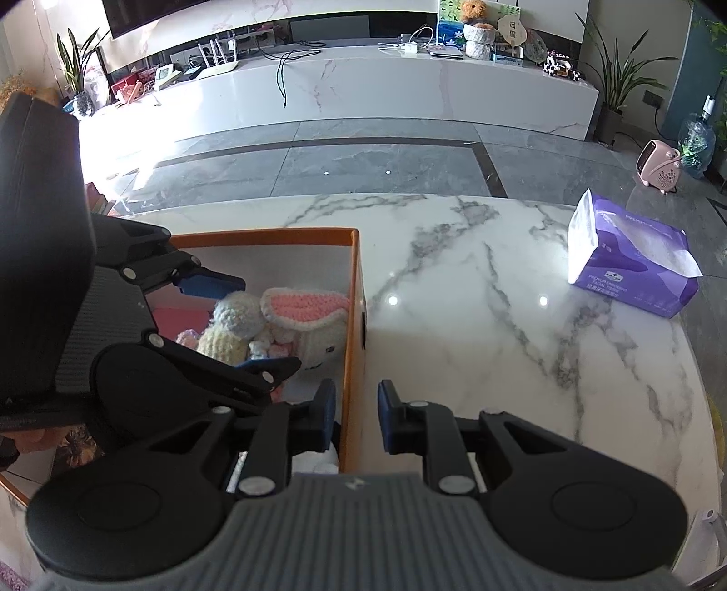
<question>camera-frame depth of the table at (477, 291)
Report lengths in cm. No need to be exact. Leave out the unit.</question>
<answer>31</answer>
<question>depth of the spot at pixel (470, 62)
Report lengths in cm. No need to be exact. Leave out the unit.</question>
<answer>108</answer>
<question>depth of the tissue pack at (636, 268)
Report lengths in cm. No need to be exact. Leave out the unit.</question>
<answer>25</answer>
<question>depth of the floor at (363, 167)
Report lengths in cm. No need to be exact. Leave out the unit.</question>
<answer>111</answer>
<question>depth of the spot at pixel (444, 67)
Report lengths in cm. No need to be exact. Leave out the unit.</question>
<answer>112</answer>
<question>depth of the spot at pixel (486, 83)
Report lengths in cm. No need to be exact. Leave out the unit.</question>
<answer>115</answer>
